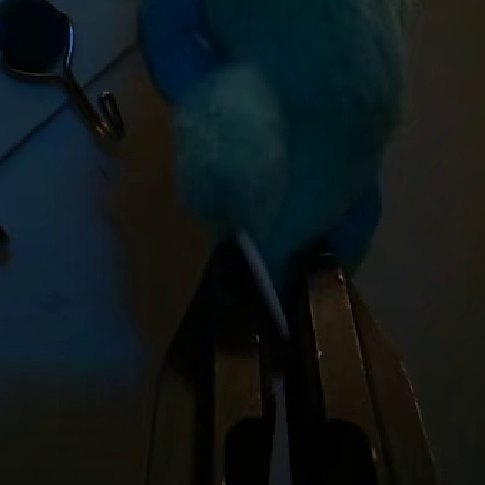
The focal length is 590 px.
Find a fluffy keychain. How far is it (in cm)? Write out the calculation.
Position in the image: (275, 7)
Endpoints: (143, 48), (403, 69)
Size in pixels = sqrt((403 - 143)^2 + (69 - 48)^2) = 261 px
Real size ≈ 4.5 cm
Depth = focal length * real size / size in pixels = 590 * 4.5 / 261 = 10.2 cm
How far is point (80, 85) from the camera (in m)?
0.178
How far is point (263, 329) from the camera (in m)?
0.080
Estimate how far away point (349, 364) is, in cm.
7.3
